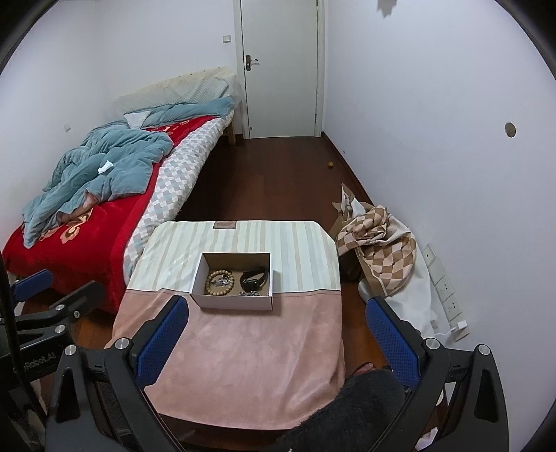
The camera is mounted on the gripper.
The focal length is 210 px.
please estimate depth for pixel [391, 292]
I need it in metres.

0.769 m

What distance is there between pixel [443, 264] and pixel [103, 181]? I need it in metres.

1.547 m

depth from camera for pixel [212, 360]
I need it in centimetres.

39.5 cm

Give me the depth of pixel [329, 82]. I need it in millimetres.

1782 mm

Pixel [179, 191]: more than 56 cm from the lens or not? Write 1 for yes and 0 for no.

1

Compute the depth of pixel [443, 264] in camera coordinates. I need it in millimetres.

678 mm

